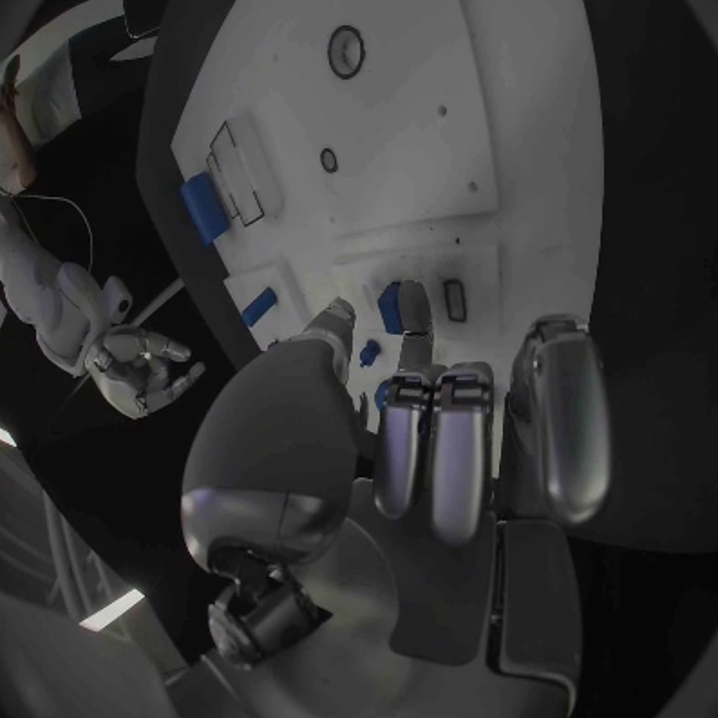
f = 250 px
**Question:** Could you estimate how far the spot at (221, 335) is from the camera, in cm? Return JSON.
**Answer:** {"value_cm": 53.5}

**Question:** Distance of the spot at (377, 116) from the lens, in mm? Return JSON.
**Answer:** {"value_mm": 94}

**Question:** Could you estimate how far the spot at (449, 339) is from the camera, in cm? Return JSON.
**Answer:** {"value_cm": 15.0}

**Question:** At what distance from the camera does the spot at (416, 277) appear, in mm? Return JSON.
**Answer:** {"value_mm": 138}

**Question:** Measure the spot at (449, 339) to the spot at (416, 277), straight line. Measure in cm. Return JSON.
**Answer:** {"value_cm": 3.9}

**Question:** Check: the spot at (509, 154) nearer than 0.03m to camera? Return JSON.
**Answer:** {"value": false}

